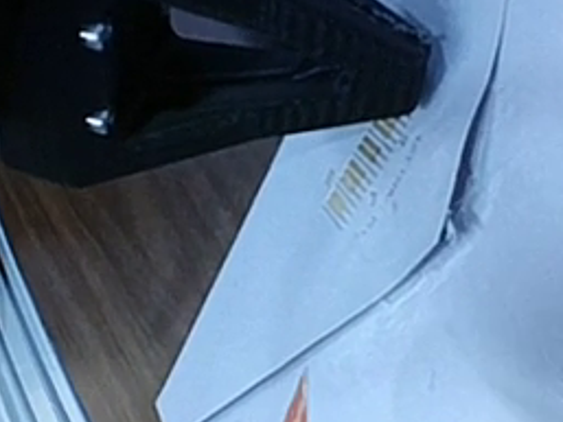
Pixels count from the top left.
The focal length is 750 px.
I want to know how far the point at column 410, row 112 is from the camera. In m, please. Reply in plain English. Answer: It's roughly 0.15 meters from the lens.
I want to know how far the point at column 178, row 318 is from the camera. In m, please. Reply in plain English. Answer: It's roughly 0.23 meters from the lens.
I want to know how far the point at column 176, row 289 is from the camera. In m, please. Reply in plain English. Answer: It's roughly 0.23 meters from the lens.
